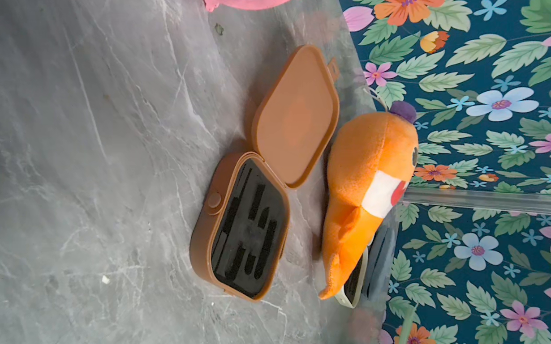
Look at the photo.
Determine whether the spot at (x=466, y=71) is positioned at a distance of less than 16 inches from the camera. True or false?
false
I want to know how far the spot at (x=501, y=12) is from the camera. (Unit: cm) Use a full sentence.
From the viewpoint of this photo, the spot at (x=501, y=12) is 47.0 centimetres away.
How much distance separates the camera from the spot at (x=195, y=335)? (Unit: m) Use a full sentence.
The depth of the spot at (x=195, y=335) is 0.226 metres.
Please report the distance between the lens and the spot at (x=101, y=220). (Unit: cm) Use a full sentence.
The camera sees the spot at (x=101, y=220) at a depth of 15.6 centimetres.
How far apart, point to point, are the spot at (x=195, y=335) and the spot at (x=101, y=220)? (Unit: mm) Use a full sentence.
The distance of the spot at (x=195, y=335) from the spot at (x=101, y=220) is about 125 millimetres.
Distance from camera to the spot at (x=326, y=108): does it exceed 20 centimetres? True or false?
true
